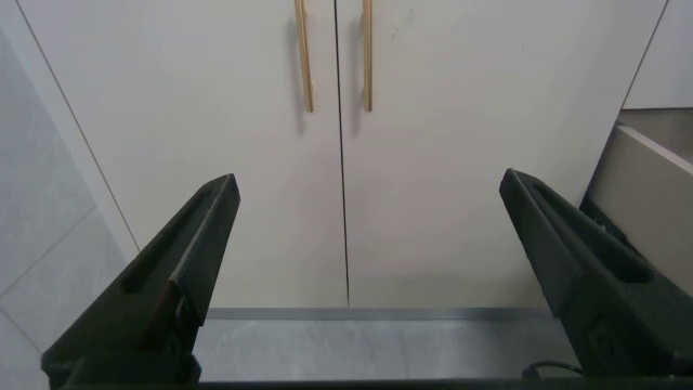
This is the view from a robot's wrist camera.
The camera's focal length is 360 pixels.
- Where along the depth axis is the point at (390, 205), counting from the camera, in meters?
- 0.589 meters.
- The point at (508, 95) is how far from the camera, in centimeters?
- 47.8 centimeters.
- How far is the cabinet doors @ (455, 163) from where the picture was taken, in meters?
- 0.540 meters.
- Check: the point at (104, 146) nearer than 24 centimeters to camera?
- No.
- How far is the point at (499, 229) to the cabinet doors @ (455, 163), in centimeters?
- 17.2 centimeters.
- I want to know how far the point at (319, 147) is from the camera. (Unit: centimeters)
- 52.4 centimeters.
